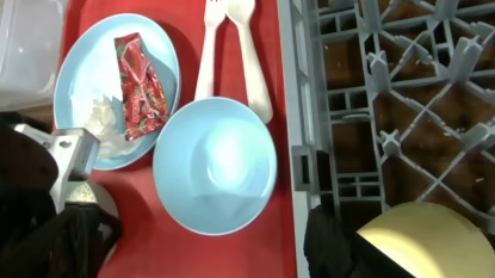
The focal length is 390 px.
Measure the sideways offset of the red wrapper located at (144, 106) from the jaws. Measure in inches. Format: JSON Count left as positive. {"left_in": 2.3}
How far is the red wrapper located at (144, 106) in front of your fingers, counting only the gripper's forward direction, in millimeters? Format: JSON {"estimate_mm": 302}
